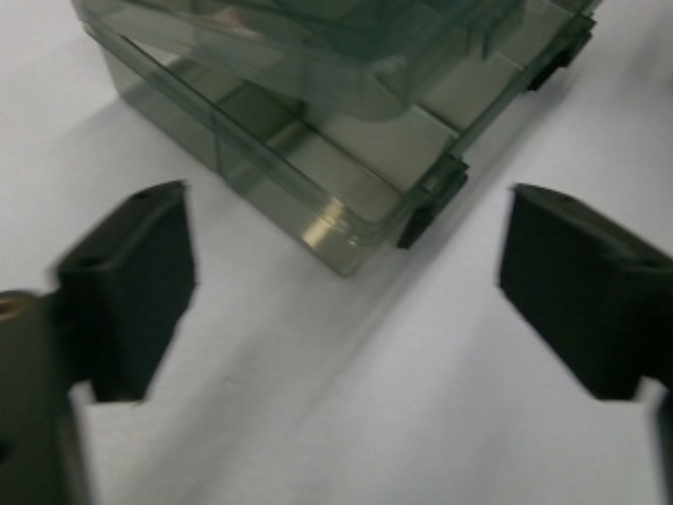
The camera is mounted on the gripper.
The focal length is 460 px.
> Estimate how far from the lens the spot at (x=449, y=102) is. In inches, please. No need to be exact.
around 8 in
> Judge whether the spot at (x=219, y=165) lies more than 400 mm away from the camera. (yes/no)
no
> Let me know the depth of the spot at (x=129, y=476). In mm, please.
around 126 mm
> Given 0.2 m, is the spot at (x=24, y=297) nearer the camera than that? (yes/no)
yes
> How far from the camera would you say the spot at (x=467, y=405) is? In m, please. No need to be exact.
around 0.15 m
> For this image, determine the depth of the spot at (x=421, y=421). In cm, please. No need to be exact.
around 15 cm
